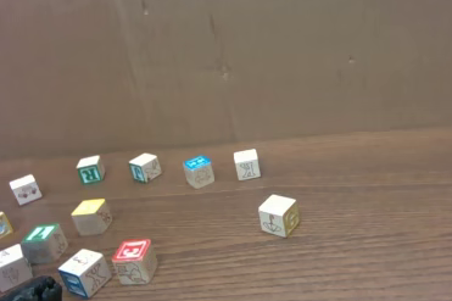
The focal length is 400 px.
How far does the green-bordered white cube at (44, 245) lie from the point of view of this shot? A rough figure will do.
42 cm

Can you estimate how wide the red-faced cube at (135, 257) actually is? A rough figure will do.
4 cm

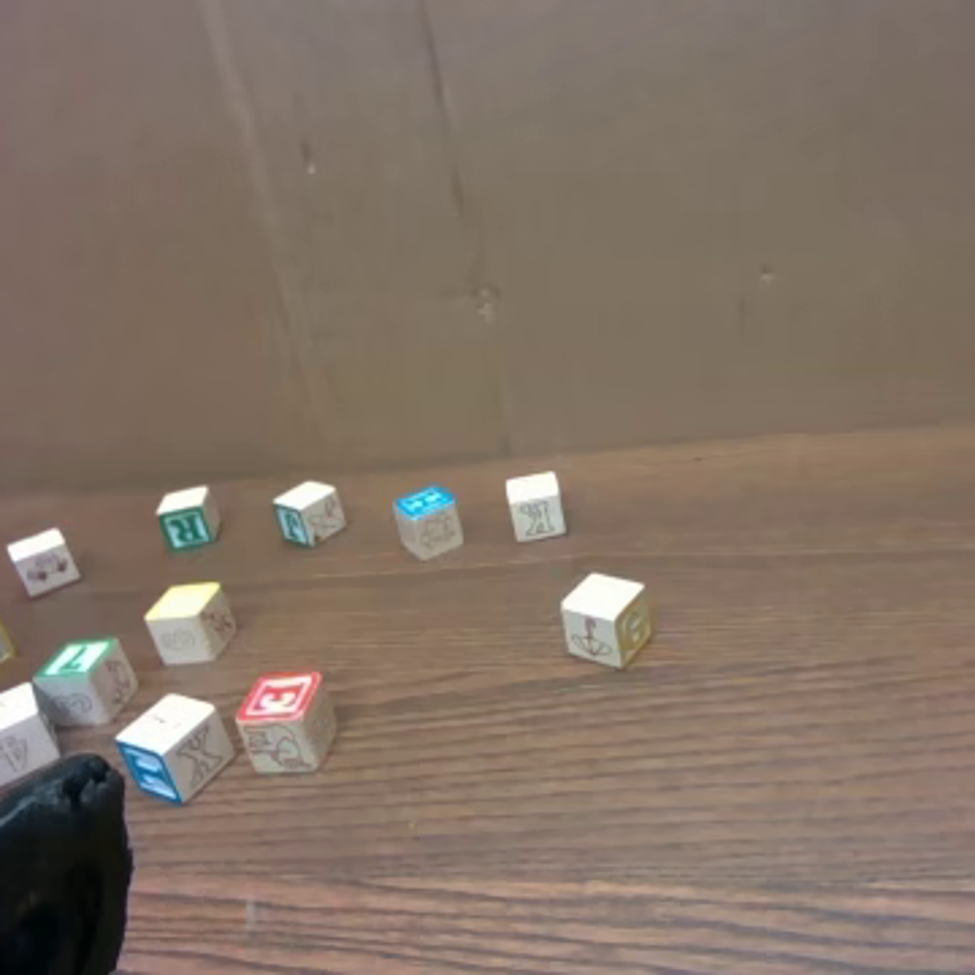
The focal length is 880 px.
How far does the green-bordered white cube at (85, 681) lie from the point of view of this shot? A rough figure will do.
42 cm

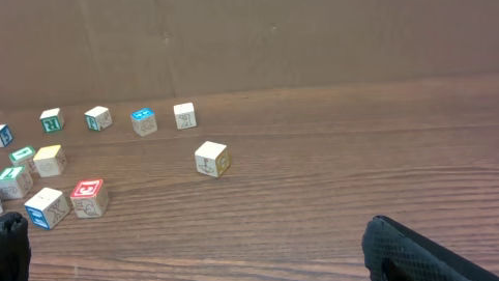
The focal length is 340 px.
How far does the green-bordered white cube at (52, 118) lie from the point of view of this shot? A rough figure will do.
58 cm

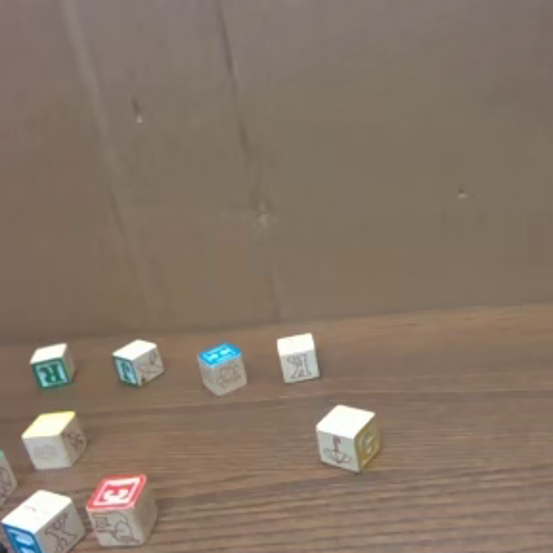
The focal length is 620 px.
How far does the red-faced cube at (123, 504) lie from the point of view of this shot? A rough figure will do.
37 cm

